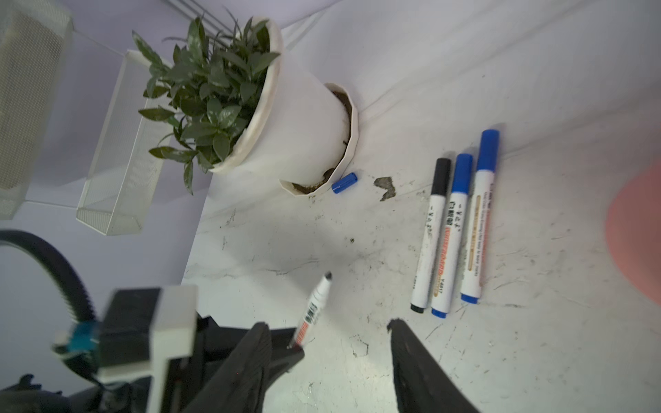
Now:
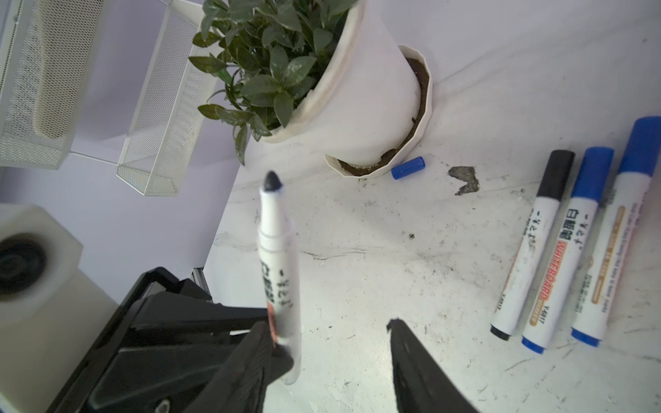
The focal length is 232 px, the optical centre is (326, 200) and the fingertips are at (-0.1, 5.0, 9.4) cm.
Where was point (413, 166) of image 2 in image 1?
[348, 181]
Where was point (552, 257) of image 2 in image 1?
[443, 240]
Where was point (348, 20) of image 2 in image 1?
[268, 75]
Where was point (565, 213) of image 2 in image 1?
[448, 205]
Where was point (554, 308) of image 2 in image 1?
[448, 280]
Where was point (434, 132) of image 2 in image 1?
[362, 151]
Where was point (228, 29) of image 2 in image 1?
[173, 85]
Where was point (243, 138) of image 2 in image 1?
[190, 172]
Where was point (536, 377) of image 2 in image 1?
[445, 339]
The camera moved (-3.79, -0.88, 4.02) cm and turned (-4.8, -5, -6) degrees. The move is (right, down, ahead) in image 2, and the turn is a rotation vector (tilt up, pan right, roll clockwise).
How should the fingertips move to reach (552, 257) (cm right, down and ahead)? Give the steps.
Match in image 1: (443, 240)
Lens distortion: small
With the camera's turn undone = (443, 240) rotated by (4.8, 5, 6) degrees = (464, 235)
Shift in x = 464 − 552 = -88 px
Pixels from centre = 464 − 326 = 138 px
Depth = (focal length × move right − pixels from centre × move ahead) / shift = (232 × (-3.79) − 138 × 4.02) / (-88) = (-879.28 − 554.76) / (-88) = -1434.04 / (-88) = 16.3 cm
Right of the camera ≈ 15.9 cm
Down from the camera ≈ 3.8 cm
Offset = (right, down, depth) − fingertips = (15.9, 3.8, 16.3) − (-0.1, 5.0, 9.4) = (16.0, -1.2, 6.9) cm
Between the fingers? no
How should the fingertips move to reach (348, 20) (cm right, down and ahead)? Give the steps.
Match in image 1: (268, 75)
Lens distortion: small
With the camera's turn undone = (268, 75) rotated by (4.8, 5, 6) degrees = (301, 46)
Shift in x = 301 − 348 = -47 px
Pixels from centre = 301 − 326 = -25 px
Depth = (focal length × move right − pixels from centre × move ahead) / shift = (232 × (-3.79) − (-25) × 4.02) / (-47) = (-879.28 − (-100.5)) / (-47) = -778.78 / (-47) = 16.6 cm
Right of the camera ≈ 1.6 cm
Down from the camera ≈ -12.1 cm
Offset = (right, down, depth) − fingertips = (1.6, -12.1, 16.6) − (-0.1, 5.0, 9.4) = (1.7, -17.1, 7.2) cm
Between the fingers? no
